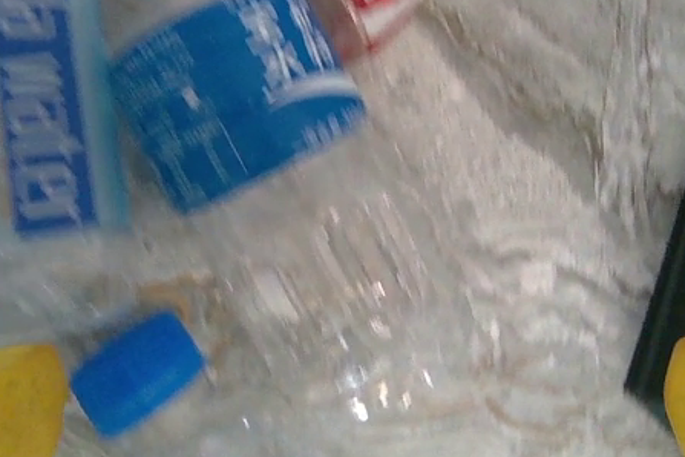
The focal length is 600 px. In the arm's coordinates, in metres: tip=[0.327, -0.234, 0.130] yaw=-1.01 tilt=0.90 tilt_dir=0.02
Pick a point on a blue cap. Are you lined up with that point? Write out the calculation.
Blue cap: pixel (143, 367)
Going straight down, the gripper lands at: (206, 359)
Offset right in the picture ~ -0.015 m
Offset up in the picture ~ -0.002 m
Picture right, in the arm's axes = (cos(yaw), sin(yaw)) = (cos(-1.01), sin(-1.01)) = (0.532, -0.847)
Picture up, in the arm's axes = (-sin(yaw), cos(yaw)) = (0.847, 0.532)
Move = offset right * picture right + offset up * picture up = -0.015 * (0.532, -0.847) + (-0.002) * (0.847, 0.532) = (-0.010, 0.012) m
Target = tip + move = (0.327, -0.234) + (-0.010, 0.012) = (0.317, -0.222) m
Distance to move = sqrt((-0.010)**2 + 0.012**2) = 0.016 m
Lined up (within 0.02 m)? 0.016 < 0.02, so yes
